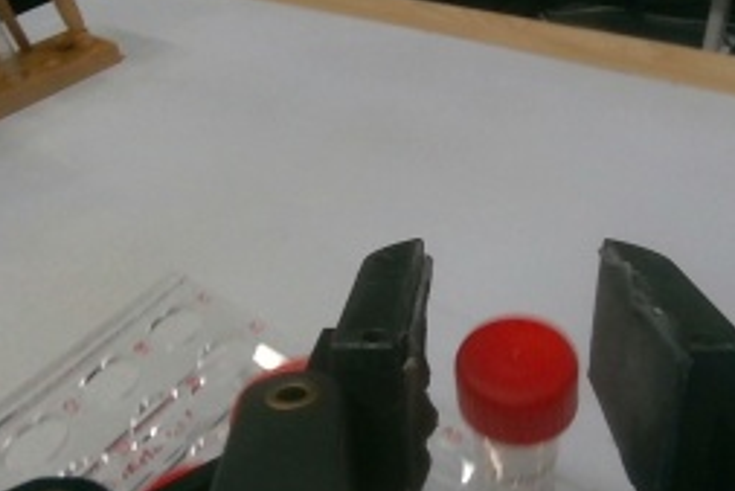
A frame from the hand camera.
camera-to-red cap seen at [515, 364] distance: 0.105 m.
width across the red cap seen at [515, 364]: 0.019 m.
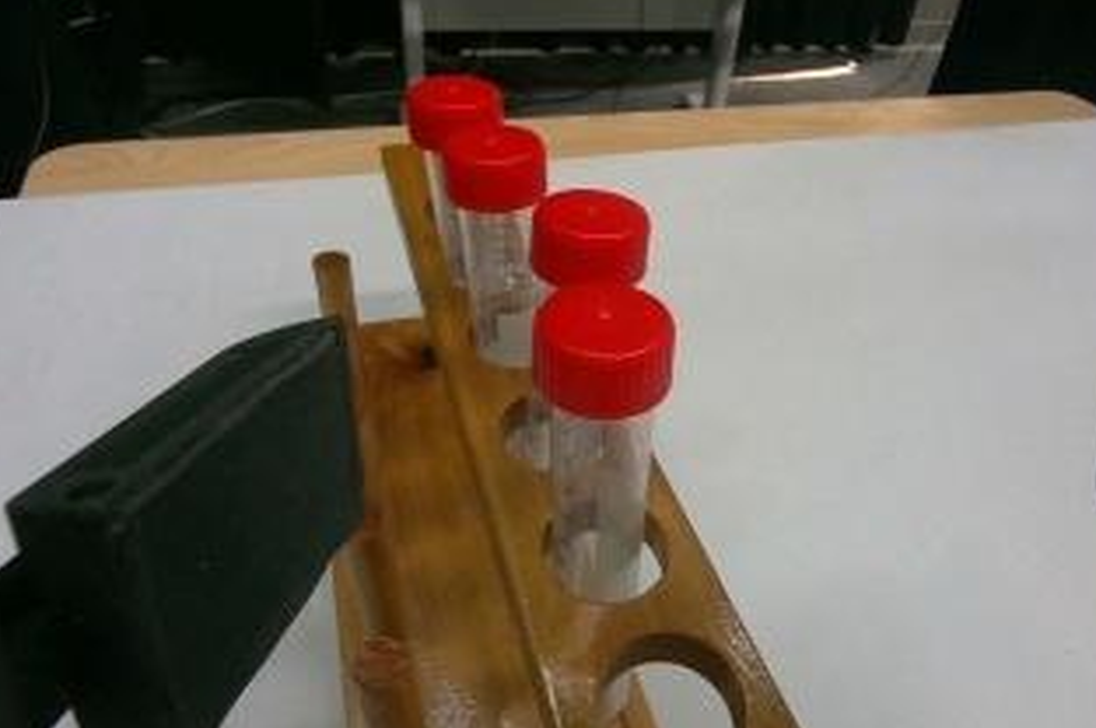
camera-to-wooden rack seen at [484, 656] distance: 0.188 m.
